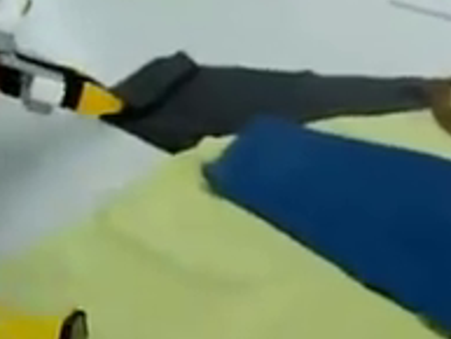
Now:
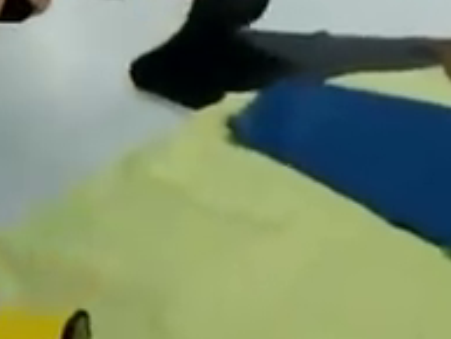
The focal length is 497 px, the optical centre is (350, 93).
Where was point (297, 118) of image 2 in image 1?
[275, 167]
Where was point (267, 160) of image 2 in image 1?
[242, 213]
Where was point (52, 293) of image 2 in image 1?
out of view
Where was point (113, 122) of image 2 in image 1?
[90, 162]
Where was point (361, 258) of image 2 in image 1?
[332, 324]
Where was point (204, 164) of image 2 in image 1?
[176, 216]
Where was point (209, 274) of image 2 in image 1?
[176, 334]
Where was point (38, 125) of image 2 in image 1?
[19, 162]
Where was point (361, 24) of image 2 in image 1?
[348, 62]
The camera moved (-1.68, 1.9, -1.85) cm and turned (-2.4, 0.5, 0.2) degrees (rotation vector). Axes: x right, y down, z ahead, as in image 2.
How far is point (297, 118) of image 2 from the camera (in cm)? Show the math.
In image 1: (275, 167)
Lens distortion: small
Corrected for the turn = (275, 167) rotated by (2.4, -0.5, -0.2) degrees = (271, 146)
Disparity in y = 146 - 118 = 28 px
Pixels from centre = 146 - 93 = 53 px
Depth = (focal length · move down - pixels from centre · move ahead) / disparity = (497 · 1.9 - 53 · (-1.85)) / 28 = (944.3 - (-98.05)) / 28 = 1042.35 / 28 = 37.2 cm
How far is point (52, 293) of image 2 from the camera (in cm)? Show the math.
In image 1: out of view, so can't triangulate
Depth ≈ 24.9 cm
